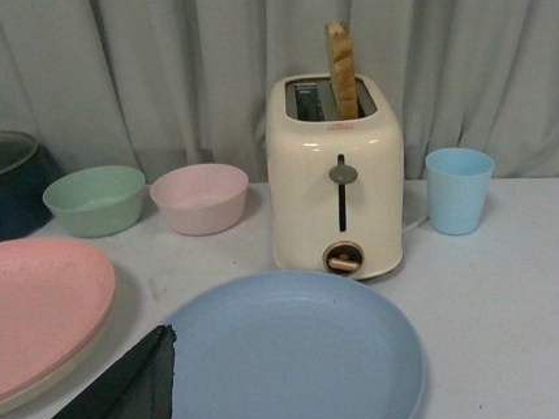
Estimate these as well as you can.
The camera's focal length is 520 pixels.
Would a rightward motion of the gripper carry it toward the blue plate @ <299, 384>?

no

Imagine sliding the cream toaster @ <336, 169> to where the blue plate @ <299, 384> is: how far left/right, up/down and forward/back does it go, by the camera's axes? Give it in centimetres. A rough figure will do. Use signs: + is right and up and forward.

[-3, -17, -3]

